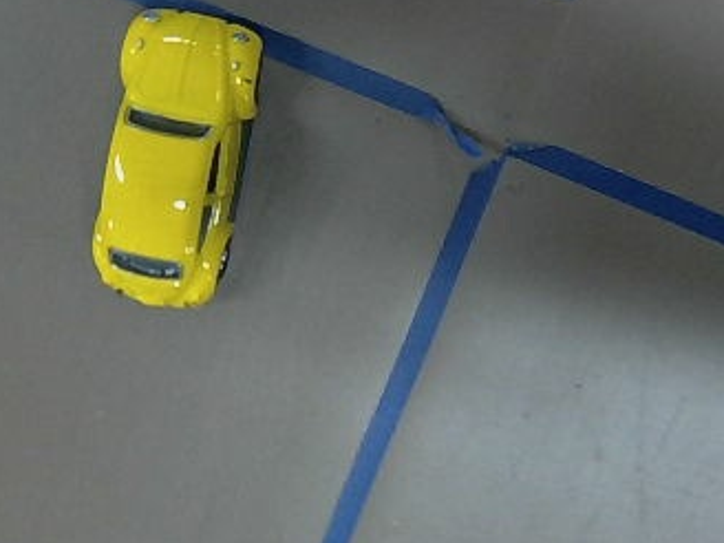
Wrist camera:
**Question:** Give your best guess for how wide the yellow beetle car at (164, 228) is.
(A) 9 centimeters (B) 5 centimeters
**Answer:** (B)

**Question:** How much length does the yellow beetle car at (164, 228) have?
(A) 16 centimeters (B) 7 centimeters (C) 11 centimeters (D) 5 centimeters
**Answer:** (C)

